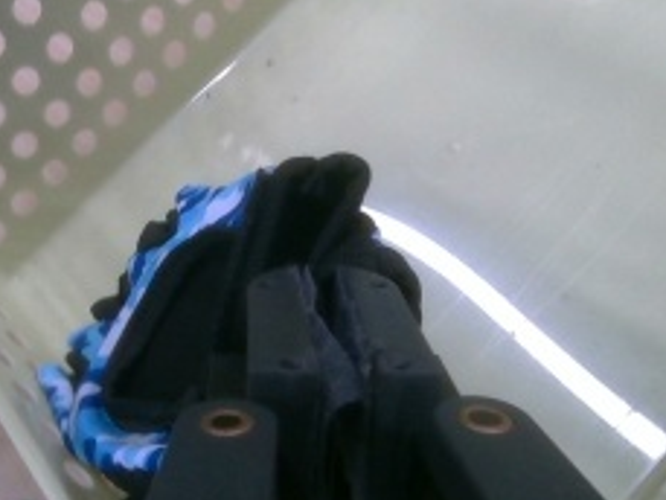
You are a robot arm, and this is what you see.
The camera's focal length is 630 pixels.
Operator: Can you see whether the spot at (202, 10) or the spot at (609, 123) is farther from the camera?
Robot: the spot at (202, 10)
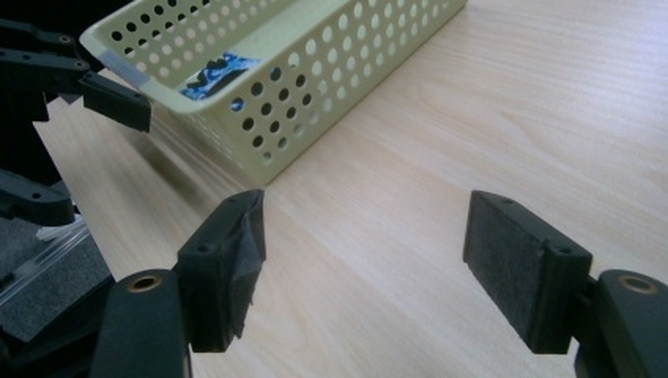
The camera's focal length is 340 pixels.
Operator: Can you see whether the spot at (410, 237) or the basket at pixel (315, 71) is farther from the camera?
Robot: the basket at pixel (315, 71)
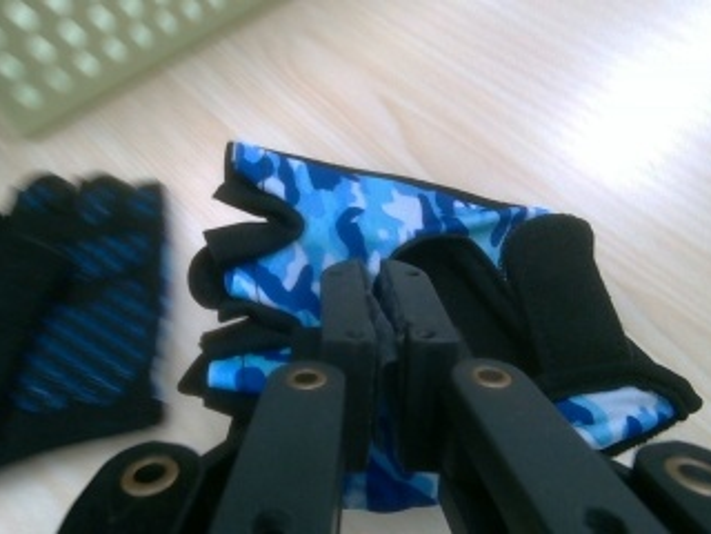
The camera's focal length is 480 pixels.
Operator: Can you see whether the spot at (558, 134) or the spot at (256, 497) is farther from the camera?
Robot: the spot at (558, 134)
